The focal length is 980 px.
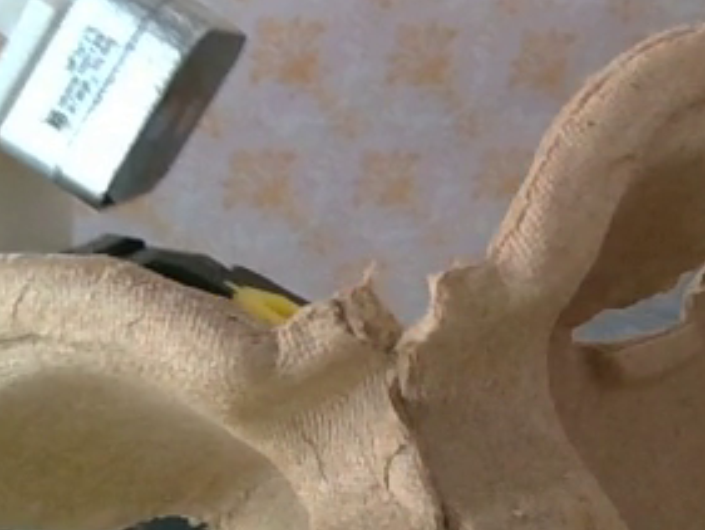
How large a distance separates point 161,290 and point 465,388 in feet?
0.086

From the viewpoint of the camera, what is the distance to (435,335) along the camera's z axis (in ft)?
0.249

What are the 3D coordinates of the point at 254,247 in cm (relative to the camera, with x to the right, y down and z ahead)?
(-6.8, -1.3, 72.6)

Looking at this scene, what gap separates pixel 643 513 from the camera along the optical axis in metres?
0.126

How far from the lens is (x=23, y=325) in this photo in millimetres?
87

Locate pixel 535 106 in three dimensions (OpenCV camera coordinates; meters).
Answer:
(0.139, -0.119, 0.730)

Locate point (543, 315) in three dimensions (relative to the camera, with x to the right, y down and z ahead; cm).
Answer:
(1.6, 0.4, 7.8)

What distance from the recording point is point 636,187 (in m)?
0.091

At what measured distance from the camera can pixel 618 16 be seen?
2.327 feet

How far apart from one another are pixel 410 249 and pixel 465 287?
2.268ft

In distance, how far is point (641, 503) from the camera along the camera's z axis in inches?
4.97

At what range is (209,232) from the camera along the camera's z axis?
709 mm

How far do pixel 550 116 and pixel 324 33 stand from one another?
0.629 ft

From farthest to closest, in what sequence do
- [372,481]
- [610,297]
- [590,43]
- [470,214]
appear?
[470,214] → [590,43] → [610,297] → [372,481]

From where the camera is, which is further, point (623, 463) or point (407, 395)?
point (623, 463)

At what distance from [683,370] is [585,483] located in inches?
2.22

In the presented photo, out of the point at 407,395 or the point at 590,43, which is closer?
the point at 407,395

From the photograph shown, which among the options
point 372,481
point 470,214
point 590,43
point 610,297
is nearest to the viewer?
point 372,481

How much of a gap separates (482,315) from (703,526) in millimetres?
74

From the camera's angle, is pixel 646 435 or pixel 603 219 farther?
pixel 646 435

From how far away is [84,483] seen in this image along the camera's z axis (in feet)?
0.347

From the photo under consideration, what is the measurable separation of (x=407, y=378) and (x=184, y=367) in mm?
18

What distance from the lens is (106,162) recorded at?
198 mm
